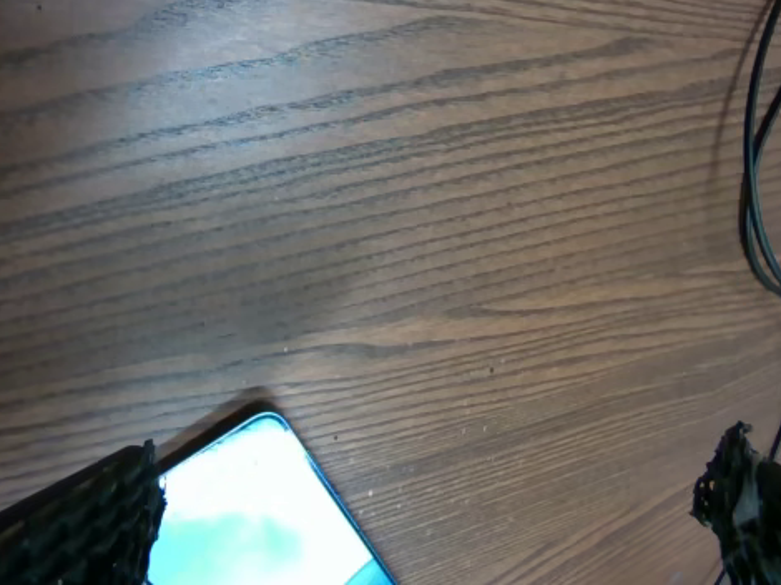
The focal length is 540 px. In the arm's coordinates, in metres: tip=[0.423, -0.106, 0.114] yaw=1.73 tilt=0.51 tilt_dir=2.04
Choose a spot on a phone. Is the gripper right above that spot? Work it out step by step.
Phone: pixel (260, 527)
Going straight down, the gripper lands at: (262, 290)
Gap right in the image ≈ -0.010 m
Gap up in the image ≈ -0.098 m
Image right, in the arm's axes = (cos(yaw), sin(yaw)) = (cos(1.73), sin(1.73)) = (-0.159, 0.987)
Image up, in the arm's axes = (-sin(yaw), cos(yaw)) = (-0.987, -0.159)
Move = gap right × image right + gap up × image up = -0.010 × (-0.159, 0.987) + (-0.098) × (-0.987, -0.159) = (0.098, 0.006) m
New position = tip + move = (0.423, -0.106) + (0.098, 0.006) = (0.521, -0.100) m
Distance to move = √(0.098² + 0.006²) = 0.098 m
Lined up (within 0.02 m)? 0.098 ≥ 0.02, so no
